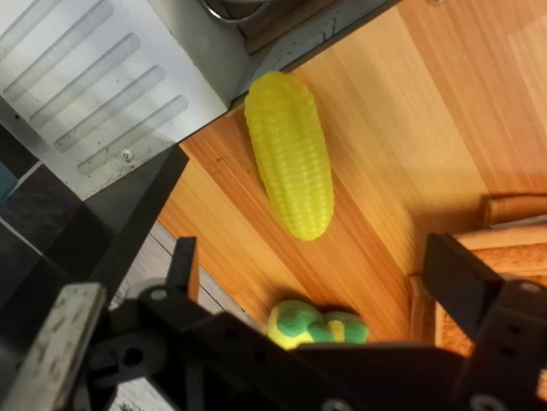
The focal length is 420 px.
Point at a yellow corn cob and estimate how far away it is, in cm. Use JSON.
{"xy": [284, 126], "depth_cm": 18.1}
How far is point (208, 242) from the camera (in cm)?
26.1
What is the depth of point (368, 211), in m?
0.232
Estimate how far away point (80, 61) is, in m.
0.208
